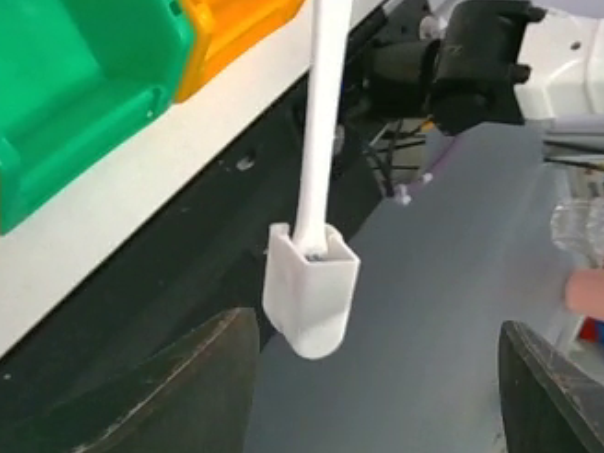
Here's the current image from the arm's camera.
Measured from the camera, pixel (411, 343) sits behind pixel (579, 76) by 23.1 cm.
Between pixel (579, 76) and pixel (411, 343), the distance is 32.1 cm.
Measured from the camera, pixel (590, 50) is 45.5 cm away.
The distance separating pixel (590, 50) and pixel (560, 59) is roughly 2.0 cm.
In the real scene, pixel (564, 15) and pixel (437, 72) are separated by 9.7 cm, point to point.
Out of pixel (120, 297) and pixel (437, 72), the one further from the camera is pixel (437, 72).
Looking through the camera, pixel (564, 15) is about 47.7 cm away.
